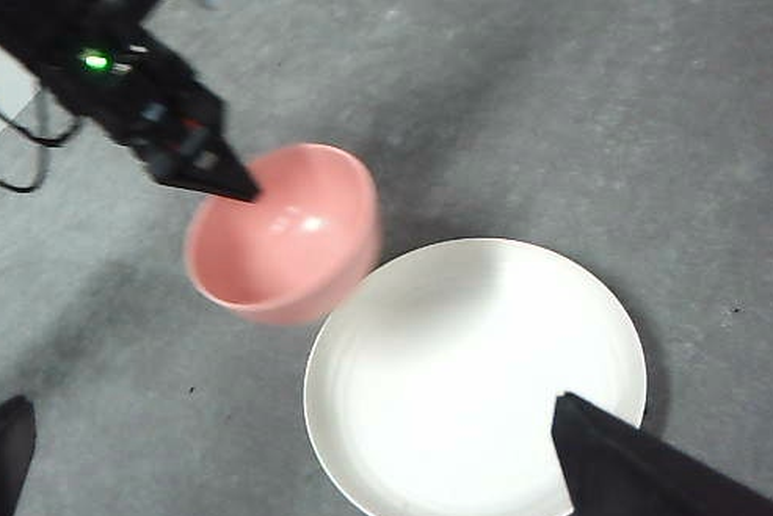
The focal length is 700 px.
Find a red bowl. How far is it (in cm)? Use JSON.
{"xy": [284, 254], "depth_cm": 49.7}
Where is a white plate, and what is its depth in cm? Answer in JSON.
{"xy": [477, 392], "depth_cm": 43.7}
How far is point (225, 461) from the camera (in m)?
0.48
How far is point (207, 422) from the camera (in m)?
0.50
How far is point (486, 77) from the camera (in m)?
0.61
